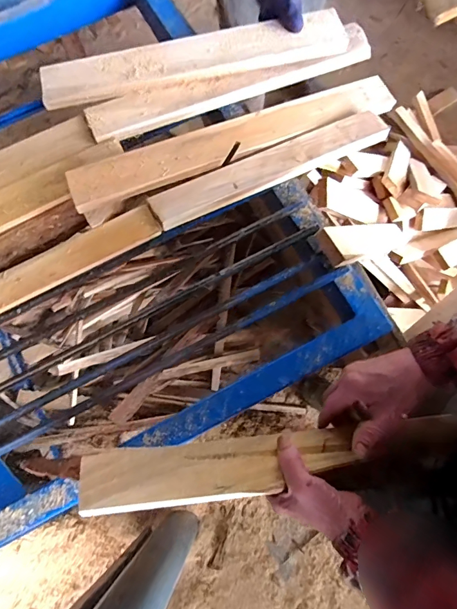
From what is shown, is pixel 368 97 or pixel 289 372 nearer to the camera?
pixel 289 372

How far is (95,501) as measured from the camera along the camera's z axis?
41.2 cm

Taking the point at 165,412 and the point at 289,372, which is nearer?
the point at 289,372

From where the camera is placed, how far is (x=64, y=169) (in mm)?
601

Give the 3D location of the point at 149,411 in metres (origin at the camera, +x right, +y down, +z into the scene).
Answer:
(-0.267, 0.363, 1.274)

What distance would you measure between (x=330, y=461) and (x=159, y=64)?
649 mm

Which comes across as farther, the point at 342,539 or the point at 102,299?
the point at 102,299

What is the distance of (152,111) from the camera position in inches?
25.19

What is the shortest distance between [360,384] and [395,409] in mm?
44

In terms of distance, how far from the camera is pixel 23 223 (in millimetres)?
579

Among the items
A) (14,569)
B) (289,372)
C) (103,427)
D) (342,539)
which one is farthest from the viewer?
(103,427)

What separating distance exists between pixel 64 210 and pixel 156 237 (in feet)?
0.478

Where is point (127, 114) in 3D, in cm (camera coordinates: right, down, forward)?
(-16.4, -30.6, 62.8)

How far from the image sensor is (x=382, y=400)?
0.409 meters

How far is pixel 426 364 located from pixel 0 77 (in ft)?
7.100

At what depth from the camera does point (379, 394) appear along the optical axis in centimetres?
40.8

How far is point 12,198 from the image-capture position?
57.8 cm

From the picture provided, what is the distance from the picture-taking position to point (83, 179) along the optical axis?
0.558 m

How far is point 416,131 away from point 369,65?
0.815 meters

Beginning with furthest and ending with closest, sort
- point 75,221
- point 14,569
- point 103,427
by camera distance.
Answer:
point 103,427 → point 14,569 → point 75,221

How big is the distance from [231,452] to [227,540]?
96.6 centimetres

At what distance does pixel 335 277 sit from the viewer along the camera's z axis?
557mm

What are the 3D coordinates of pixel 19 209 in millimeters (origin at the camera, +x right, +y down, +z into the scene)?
(-317, -143, 580)
